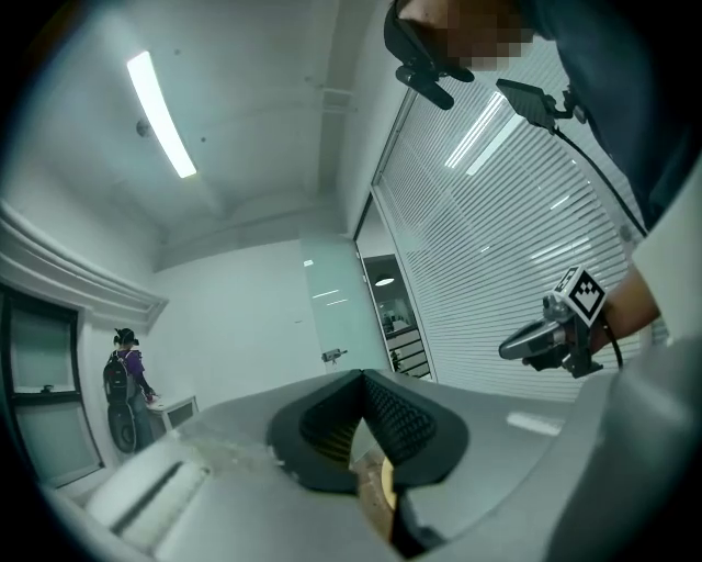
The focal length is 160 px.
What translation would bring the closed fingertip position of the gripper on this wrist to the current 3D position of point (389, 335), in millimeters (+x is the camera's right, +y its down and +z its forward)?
(490, 669, 2096)

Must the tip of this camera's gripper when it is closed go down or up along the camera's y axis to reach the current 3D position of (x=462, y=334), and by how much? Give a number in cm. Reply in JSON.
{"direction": "down", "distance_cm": 22.6}

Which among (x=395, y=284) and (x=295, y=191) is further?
(x=395, y=284)

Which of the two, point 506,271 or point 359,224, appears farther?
point 359,224

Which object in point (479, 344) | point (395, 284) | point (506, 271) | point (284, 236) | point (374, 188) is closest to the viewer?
point (506, 271)

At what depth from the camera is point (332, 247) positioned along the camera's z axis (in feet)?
5.975

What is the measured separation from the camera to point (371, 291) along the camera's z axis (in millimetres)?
2030

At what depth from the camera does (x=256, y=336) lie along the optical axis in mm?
1681

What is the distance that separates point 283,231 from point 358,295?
4.748 ft

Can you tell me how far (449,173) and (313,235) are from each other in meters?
1.340

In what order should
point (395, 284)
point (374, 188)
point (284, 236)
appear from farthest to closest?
point (395, 284)
point (284, 236)
point (374, 188)

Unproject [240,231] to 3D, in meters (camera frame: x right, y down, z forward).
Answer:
(-1.652, -0.764, 2.085)

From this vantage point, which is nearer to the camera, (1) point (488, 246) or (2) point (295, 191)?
(1) point (488, 246)

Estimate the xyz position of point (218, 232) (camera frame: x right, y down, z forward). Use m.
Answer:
(-2.007, -0.761, 2.002)

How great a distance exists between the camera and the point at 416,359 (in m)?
2.237

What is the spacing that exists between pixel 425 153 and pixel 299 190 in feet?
7.139

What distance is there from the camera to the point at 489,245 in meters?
0.577

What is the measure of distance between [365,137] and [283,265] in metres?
1.667

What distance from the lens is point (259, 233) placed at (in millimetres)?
2140

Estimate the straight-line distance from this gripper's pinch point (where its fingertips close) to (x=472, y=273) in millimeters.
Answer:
808

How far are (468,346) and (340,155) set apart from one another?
2.484 metres

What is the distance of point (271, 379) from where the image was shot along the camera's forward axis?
5.179 ft

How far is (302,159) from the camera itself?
1.855 metres

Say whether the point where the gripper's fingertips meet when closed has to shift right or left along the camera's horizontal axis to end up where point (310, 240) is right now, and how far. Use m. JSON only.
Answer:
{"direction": "left", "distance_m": 0.442}

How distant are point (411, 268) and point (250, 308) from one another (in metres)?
1.788

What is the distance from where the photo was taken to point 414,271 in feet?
3.575

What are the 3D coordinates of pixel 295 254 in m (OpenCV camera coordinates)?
(-0.757, -0.379, 2.063)
